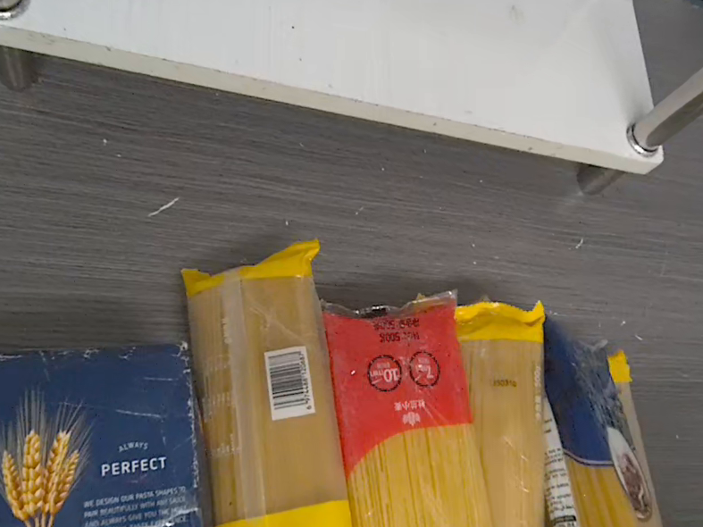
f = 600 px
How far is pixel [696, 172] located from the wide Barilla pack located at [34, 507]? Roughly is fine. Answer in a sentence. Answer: From pixel [696, 172] to the wide Barilla pack located at [34, 507] it is 0.65 m.
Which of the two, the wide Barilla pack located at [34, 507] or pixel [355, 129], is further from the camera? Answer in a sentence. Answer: Of the wide Barilla pack located at [34, 507] and pixel [355, 129], the one with the larger depth is pixel [355, 129].
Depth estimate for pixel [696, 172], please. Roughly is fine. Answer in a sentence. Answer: The estimated depth of pixel [696, 172] from the camera is 0.63 m.
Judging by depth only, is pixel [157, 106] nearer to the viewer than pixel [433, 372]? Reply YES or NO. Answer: NO
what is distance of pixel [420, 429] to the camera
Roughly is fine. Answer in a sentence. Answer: Looking through the camera, pixel [420, 429] is about 0.34 m away.
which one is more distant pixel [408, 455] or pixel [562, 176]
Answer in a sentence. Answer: Of pixel [408, 455] and pixel [562, 176], the more remote from the camera is pixel [562, 176].
